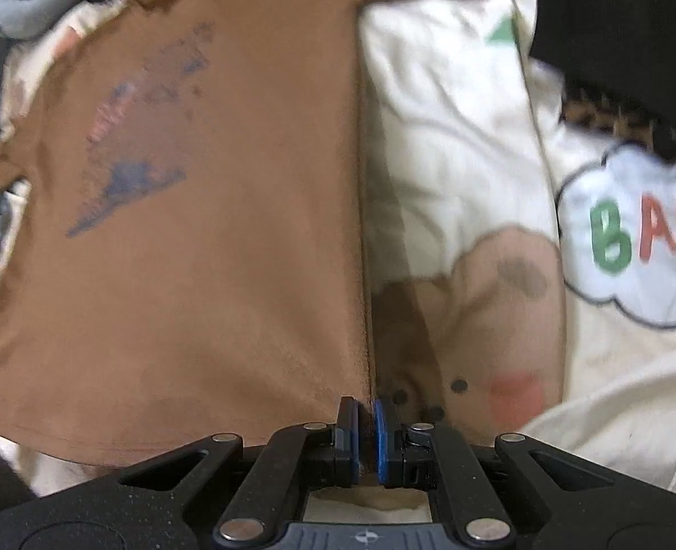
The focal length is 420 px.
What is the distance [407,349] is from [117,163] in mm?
388

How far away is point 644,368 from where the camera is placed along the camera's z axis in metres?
0.193

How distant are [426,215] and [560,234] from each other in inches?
3.62

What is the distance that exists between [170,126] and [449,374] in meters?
0.373

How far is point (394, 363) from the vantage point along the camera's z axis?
0.270 metres

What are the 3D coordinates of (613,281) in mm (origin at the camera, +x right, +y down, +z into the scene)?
(175, 1, 227)

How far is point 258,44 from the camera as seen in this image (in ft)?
1.280

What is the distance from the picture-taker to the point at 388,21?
13.57 inches

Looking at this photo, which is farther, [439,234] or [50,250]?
[50,250]

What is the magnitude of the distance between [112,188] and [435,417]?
0.408 m

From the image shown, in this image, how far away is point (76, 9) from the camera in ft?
1.834

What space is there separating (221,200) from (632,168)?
31.4 centimetres

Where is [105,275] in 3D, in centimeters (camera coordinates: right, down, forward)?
(-23.8, -0.4, 38.3)

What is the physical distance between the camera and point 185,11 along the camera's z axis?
18.81 inches

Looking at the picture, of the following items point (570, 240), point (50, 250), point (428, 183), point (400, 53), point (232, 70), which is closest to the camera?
point (570, 240)

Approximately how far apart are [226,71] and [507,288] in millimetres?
353

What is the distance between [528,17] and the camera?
28.4 centimetres

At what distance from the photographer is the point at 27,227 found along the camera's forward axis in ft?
1.630

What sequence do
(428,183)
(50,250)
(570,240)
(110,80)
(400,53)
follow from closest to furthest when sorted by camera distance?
(570,240) < (428,183) < (400,53) < (50,250) < (110,80)

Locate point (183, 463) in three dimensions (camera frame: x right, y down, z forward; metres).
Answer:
(-0.034, 0.039, 0.079)

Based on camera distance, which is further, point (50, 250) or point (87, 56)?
point (87, 56)

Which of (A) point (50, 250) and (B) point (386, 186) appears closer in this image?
(B) point (386, 186)

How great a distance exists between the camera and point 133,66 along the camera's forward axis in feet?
1.605
